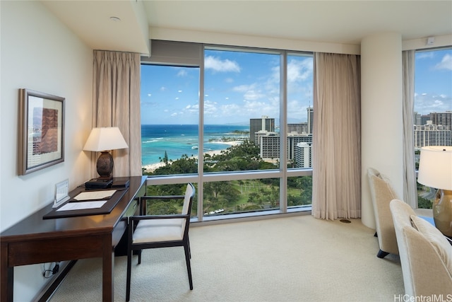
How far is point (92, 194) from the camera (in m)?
1.993
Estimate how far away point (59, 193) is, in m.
1.789
